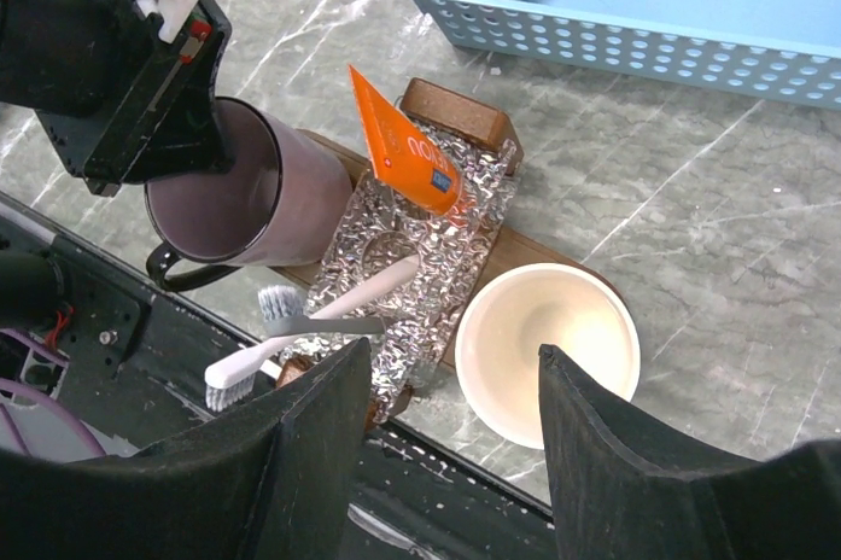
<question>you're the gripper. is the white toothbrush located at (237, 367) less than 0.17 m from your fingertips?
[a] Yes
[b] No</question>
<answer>a</answer>
